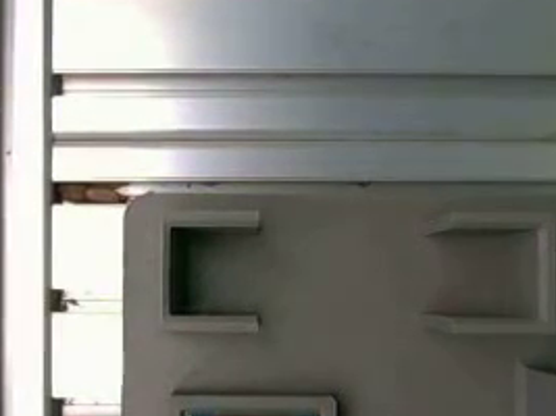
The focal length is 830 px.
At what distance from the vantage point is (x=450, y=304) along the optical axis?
0.980 ft

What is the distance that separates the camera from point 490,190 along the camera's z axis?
0.310 m

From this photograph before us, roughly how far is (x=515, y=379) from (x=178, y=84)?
163 millimetres

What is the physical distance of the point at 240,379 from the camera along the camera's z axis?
0.293m

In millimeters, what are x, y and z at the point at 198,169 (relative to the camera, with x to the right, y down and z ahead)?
(-30, -14, 305)

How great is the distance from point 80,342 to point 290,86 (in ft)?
0.400

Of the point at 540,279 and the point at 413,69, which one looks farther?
the point at 413,69

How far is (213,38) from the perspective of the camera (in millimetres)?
309

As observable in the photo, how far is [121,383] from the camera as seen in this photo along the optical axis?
0.295 meters

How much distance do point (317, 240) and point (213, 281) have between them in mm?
40

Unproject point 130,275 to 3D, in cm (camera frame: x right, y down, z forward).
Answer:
(-5.4, 2.5, 29.6)

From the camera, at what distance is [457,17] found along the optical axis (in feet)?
1.029

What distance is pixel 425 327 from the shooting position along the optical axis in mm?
296

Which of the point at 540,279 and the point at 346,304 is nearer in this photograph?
the point at 540,279

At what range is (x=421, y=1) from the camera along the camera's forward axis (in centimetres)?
31.4

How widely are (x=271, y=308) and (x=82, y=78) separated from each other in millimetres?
111

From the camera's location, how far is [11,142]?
0.303 meters

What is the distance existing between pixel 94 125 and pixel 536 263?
162mm

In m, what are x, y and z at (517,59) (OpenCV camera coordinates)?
(0.087, -0.054, 0.314)

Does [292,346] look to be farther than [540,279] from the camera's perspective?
Yes

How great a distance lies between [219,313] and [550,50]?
6.11 inches
